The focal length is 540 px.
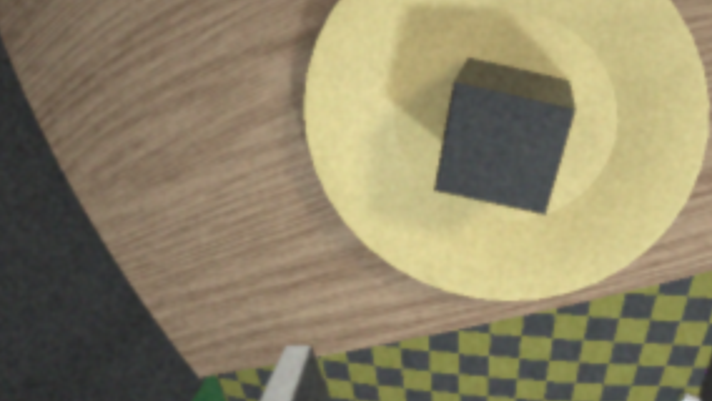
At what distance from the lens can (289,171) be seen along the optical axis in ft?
0.999

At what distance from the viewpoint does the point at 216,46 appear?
0.928 ft

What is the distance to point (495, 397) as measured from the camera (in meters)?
0.343

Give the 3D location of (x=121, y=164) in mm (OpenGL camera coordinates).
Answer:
(-158, 26, -341)

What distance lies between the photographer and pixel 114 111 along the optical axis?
324mm

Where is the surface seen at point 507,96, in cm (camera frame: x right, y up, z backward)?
(5.6, 4.0, -19.7)

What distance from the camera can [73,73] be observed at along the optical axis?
0.321 metres

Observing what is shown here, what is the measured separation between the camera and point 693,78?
19.8cm

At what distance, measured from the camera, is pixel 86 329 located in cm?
63.5

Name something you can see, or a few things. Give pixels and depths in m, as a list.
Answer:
- block [505, 136]: 0.204 m
- plate [527, 26]: 0.226 m

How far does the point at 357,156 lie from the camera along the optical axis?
0.898 feet
